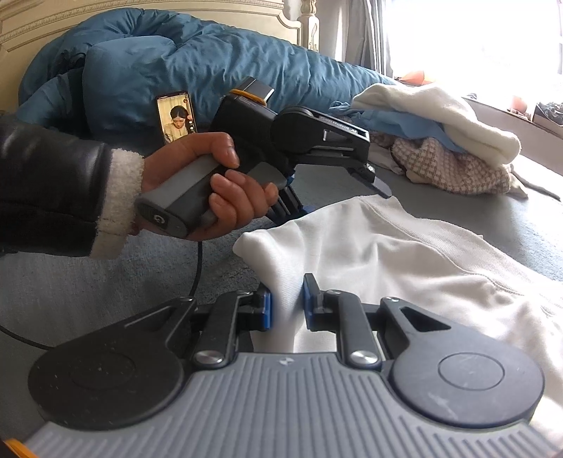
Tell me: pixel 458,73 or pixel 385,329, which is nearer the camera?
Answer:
pixel 385,329
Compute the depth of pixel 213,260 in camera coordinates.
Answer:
282 millimetres
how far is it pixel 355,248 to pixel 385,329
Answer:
179 millimetres
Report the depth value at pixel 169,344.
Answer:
62 millimetres
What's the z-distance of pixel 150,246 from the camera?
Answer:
301 millimetres
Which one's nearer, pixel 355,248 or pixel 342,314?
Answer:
pixel 342,314
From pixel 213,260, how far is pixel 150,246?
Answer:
93 millimetres
